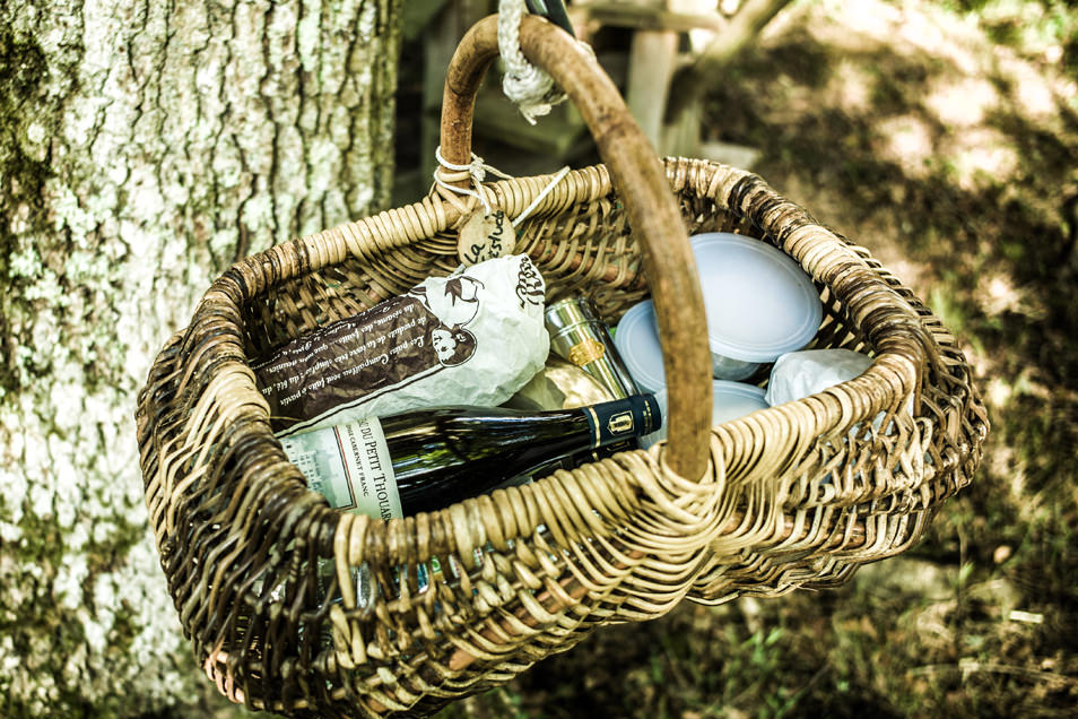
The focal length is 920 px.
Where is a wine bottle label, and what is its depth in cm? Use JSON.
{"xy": [348, 467], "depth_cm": 55.6}
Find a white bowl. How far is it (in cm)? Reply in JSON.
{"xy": [720, 406], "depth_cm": 66.0}
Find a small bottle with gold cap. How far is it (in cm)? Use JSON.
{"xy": [588, 344], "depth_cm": 70.0}
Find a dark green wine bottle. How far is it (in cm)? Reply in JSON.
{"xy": [454, 452], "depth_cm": 66.8}
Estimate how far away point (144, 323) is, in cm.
78.2
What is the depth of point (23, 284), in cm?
74.6
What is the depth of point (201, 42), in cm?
72.3
